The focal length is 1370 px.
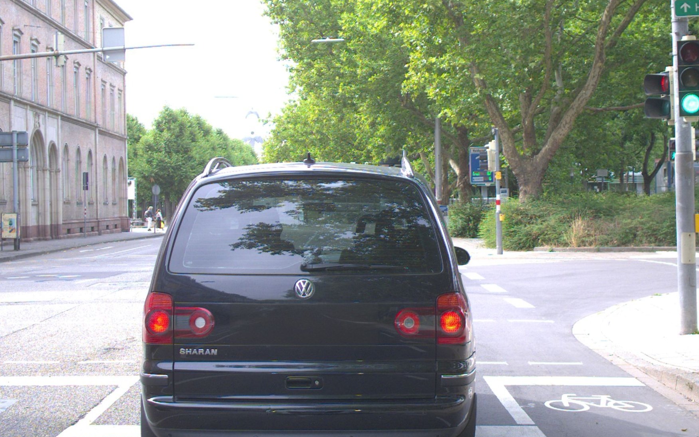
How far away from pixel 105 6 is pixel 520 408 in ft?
219

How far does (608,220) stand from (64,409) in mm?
28647

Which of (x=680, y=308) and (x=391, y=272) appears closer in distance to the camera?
(x=391, y=272)

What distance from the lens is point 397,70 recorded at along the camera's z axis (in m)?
64.2

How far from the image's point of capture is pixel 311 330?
6.53 m

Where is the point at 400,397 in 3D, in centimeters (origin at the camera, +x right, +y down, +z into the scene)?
(24, 83, 643)

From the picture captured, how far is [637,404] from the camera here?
10.4 meters

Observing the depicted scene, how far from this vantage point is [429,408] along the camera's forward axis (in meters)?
6.44

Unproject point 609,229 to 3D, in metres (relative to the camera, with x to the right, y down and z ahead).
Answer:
(7.12, 0.30, 37.51)

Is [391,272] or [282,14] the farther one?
[282,14]

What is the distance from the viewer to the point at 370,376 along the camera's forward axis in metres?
6.46

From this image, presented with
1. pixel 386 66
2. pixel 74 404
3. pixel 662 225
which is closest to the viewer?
pixel 74 404

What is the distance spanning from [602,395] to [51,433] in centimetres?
441

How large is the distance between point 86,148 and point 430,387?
63.0 metres

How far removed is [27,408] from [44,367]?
8.10 feet

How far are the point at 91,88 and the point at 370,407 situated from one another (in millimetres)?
65533

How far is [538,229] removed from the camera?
3900cm

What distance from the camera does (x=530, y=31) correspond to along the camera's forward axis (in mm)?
36584

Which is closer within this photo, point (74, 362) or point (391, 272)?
point (391, 272)

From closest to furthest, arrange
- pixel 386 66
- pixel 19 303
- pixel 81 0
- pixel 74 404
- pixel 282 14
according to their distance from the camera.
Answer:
pixel 74 404, pixel 19 303, pixel 386 66, pixel 282 14, pixel 81 0

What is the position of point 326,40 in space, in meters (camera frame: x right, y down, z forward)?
(-0.98, -7.42, 57.58)

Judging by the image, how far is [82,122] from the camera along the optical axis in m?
67.0

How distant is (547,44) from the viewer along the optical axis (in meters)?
35.8
